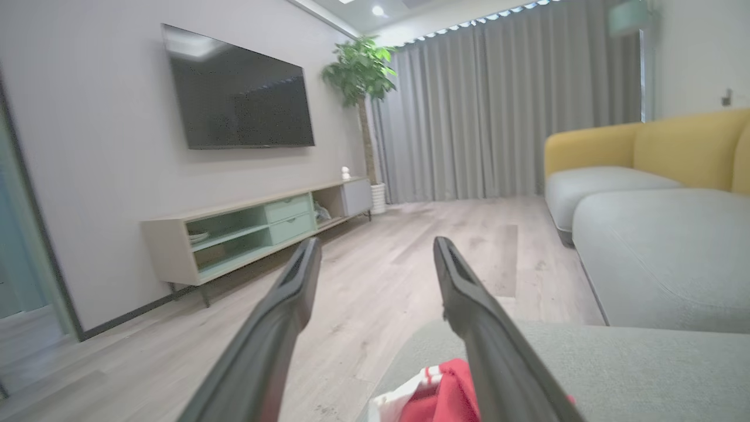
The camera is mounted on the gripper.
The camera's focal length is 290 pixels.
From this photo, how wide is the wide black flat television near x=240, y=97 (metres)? approx. 0.720 metres
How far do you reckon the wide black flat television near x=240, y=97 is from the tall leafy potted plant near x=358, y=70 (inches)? approx. 55.7 inches
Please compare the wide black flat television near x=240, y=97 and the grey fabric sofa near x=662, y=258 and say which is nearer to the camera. the grey fabric sofa
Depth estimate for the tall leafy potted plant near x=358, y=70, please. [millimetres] approx. 2955 millimetres
